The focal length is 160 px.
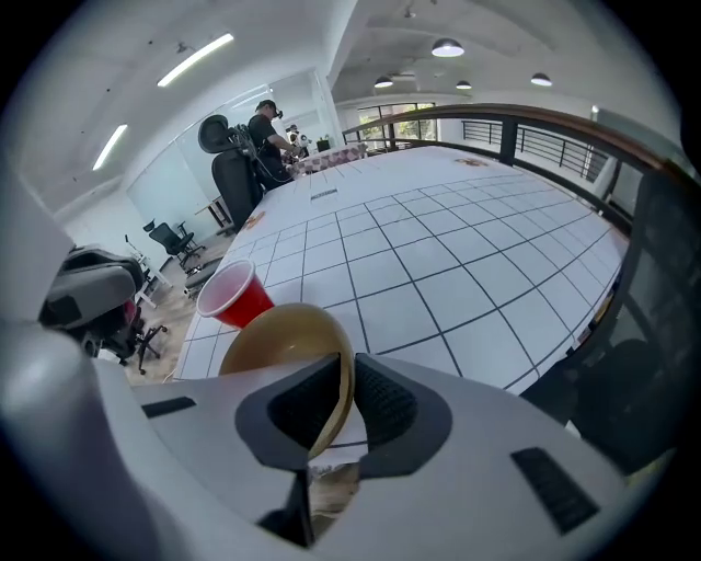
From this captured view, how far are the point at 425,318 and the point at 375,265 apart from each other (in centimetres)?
9.8

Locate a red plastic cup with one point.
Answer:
[236, 293]

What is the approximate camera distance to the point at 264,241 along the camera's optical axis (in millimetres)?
377

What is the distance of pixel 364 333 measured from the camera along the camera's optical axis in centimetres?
15.9

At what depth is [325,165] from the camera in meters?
1.516

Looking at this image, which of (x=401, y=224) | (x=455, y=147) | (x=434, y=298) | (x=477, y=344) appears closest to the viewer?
(x=477, y=344)

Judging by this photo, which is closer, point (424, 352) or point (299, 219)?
point (424, 352)

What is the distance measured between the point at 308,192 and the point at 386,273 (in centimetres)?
50.8

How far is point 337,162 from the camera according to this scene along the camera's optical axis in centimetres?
153.1

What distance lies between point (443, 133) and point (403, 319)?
7.996 m

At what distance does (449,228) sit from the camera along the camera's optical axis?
0.781 feet

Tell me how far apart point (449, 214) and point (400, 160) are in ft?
1.701

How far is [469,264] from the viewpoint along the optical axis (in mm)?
181

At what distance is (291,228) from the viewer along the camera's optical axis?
38.1 centimetres

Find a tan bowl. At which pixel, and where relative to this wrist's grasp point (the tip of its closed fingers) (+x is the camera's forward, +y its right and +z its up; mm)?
(280,340), offset (34, -52, -8)

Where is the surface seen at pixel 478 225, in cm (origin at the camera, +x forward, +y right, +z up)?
(22.6, 21.9, 8.0)

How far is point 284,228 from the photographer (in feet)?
1.301

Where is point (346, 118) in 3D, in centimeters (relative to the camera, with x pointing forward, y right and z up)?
(440.9, 3.7, 523.0)

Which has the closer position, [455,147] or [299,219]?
[299,219]
